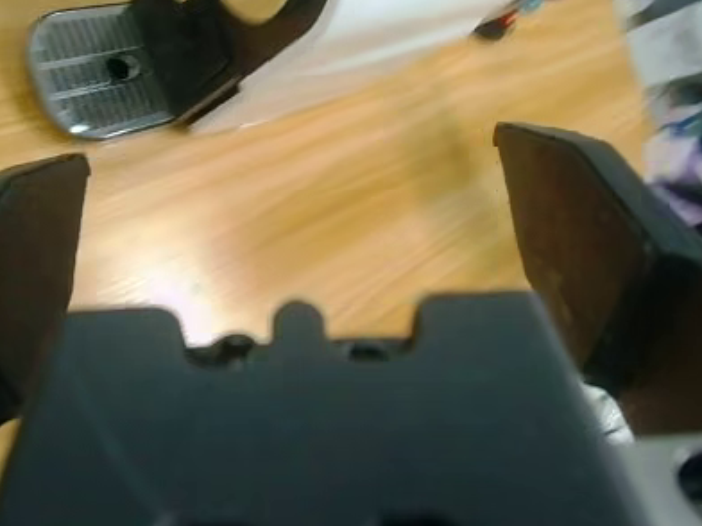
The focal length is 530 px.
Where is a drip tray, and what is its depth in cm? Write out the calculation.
Location: (92, 67)
Endpoints: (73, 9), (115, 135)
Size in the image = √((115 - 73)² + (135 - 9)²) = 133 px
Actual size ≈ 8.2 cm
Depth = focal length × actual size / size in the image = 530 × 8.2 / 133 = 32.7 cm
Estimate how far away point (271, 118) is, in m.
0.43
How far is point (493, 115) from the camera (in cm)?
63.9
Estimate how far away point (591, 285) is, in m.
0.08
